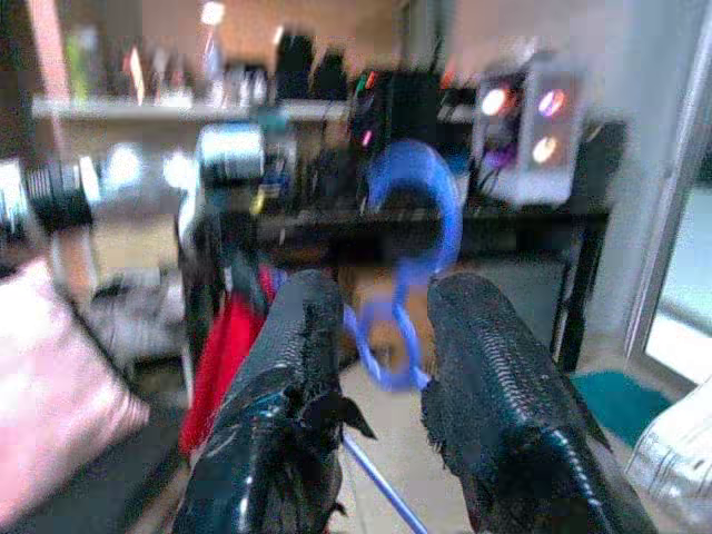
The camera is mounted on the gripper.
distance from camera to the spot at pixel x=115, y=169, in centimeters? Roughly is fine. -> 39
So how far away from us is the spot at pixel x=72, y=355 in this picture, in centimeters? Roughly is fine. -> 82
What's the length of the vector from the spot at pixel x=650, y=437 to the spot at pixel x=141, y=446, in centimeters? Roughly is fine. -> 83
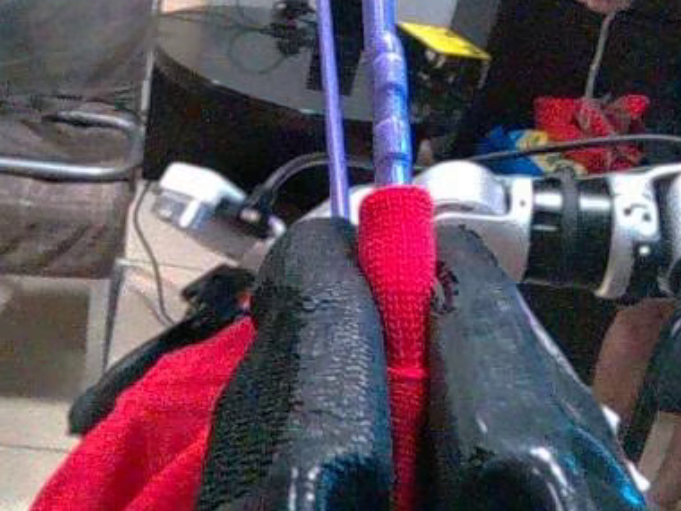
distance from camera to the spot at pixel x=570, y=216, in centimeters? Roughly is fine. -> 36
So how far away from us is the spot at pixel x=122, y=235 in this picture, in centimeters? Roughly is fine. -> 109
What's the length of the vector from the spot at pixel x=570, y=216 to the spot at pixel x=508, y=190, in centimeters? Roughly is fine. -> 3
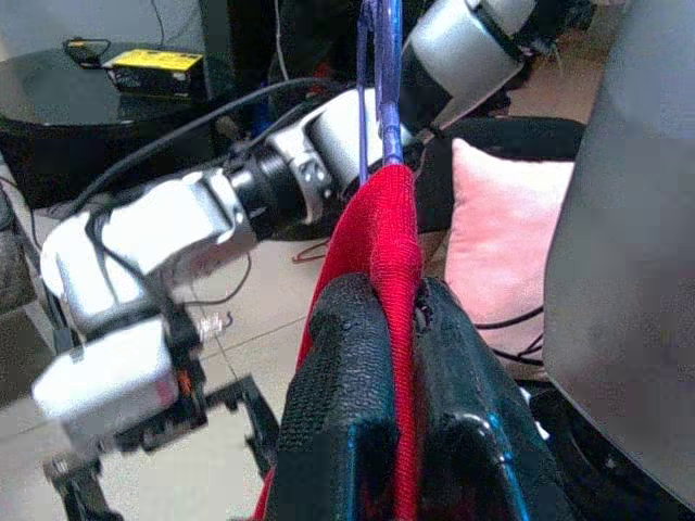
distance from camera to the spot at pixel x=424, y=344, in centimeters? Roughly is fine. -> 7
So how far away from us is the spot at pixel x=408, y=201 in this picture, in centimeters? Roughly is fine. -> 9
What's the length of the vector from the spot at pixel x=169, y=268 to the spot at pixel x=301, y=383, in centimeters? Roughly is fine. -> 23
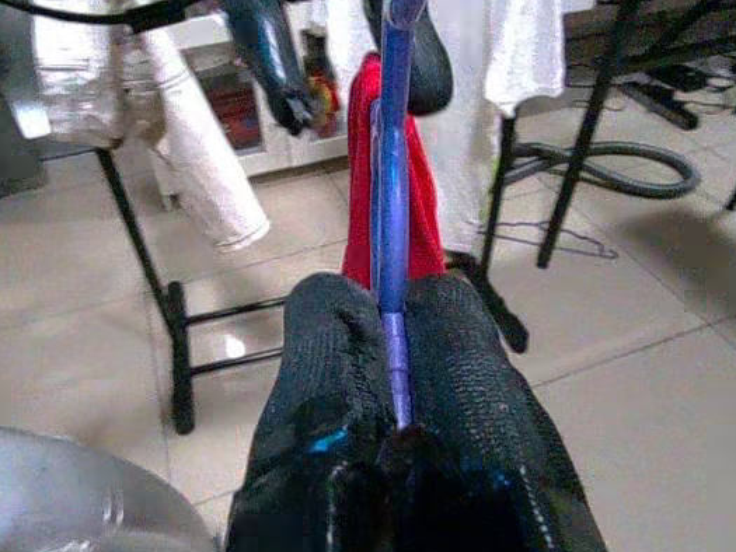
distance from camera to the spot at pixel x=673, y=345, in centimeters? Roughly is fine. -> 111
So how far away from us is the spot at pixel x=125, y=94 in this picture, in centimeters? Roughly is fine. -> 69
What's the length of the vector from the spot at pixel x=174, y=324 to the spot at pixel x=673, y=345, in centimeters? Roughly is fine. -> 97
